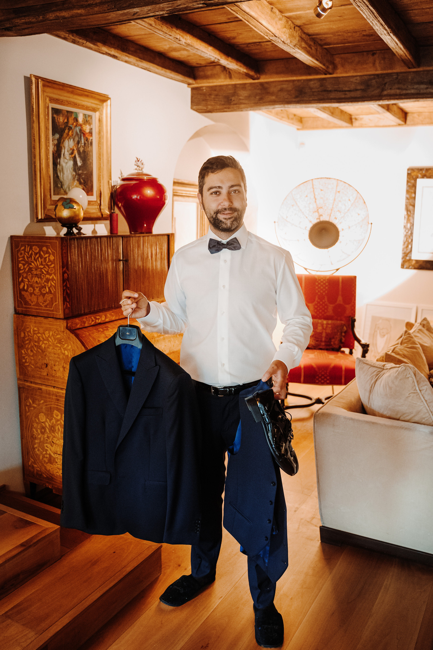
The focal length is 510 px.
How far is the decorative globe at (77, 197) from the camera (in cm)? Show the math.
Endpoints: (68, 192), (87, 206)
Real span ≈ 12.7 cm
Span in pixels = √((87 - 68)² + (206 - 192)²) = 24 px
Distance = focal length × real span / span in pixels = 510 × 12.7 / 24 = 269.9 cm
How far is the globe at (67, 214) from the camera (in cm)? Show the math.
Endpoints: (69, 197), (69, 235)
Real span ≈ 18.9 cm
Span in pixels = 235 - 197 = 38 px
Distance = focal length × real span / span in pixels = 510 × 18.9 / 38 = 253.7 cm
